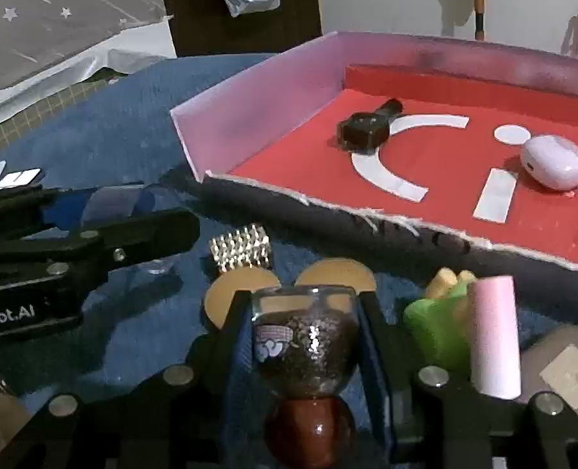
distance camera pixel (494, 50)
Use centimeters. about 28.6 centimeters
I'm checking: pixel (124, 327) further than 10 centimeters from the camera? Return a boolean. true
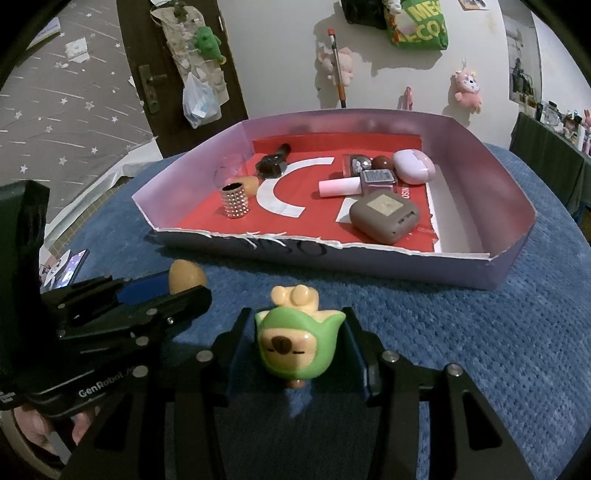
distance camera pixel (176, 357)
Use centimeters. about 13.0 centimeters
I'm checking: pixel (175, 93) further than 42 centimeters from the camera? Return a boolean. true
